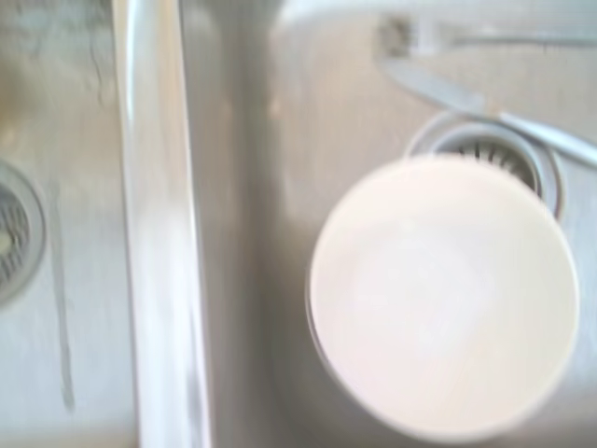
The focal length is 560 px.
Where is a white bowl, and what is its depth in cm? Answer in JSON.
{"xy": [442, 301], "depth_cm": 34.7}
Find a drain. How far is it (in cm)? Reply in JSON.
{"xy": [21, 221], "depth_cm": 43.4}
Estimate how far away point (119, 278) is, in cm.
42.4
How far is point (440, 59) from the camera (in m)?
0.436
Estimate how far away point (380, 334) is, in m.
0.338
